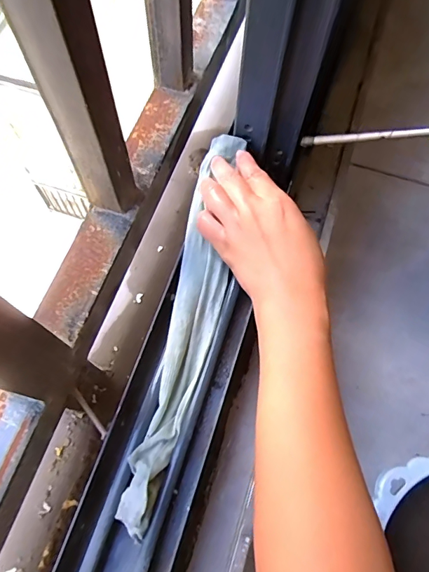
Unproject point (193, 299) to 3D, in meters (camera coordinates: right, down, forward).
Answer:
(-0.017, 0.011, 0.336)

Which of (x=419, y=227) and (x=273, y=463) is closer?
(x=273, y=463)

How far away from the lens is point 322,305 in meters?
0.291

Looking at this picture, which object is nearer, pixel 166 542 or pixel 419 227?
pixel 166 542

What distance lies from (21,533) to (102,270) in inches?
8.89

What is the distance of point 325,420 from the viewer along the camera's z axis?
0.247 m

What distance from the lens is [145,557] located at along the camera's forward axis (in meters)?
0.278

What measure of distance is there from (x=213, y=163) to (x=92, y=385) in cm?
22.6

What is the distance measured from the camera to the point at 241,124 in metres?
0.376

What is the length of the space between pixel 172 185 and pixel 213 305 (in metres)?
0.181

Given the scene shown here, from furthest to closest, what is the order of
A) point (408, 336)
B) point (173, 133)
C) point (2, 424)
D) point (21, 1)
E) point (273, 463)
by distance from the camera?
point (408, 336), point (173, 133), point (2, 424), point (273, 463), point (21, 1)

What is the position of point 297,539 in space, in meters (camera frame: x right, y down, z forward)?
(0.043, 0.130, 0.211)

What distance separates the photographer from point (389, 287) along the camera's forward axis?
55.7cm

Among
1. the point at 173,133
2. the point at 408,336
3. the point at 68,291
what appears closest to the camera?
the point at 68,291

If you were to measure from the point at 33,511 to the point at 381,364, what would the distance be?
1.362 ft

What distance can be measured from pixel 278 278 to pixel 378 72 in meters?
0.592

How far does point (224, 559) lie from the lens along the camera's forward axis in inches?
12.91

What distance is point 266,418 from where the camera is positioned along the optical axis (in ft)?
0.842

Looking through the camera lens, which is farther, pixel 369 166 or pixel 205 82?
pixel 369 166

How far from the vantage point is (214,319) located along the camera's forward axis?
340 mm

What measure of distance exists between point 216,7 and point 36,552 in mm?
532

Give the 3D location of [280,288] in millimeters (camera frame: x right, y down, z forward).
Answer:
(47, 2, 291)

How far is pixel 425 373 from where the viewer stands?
0.520 meters
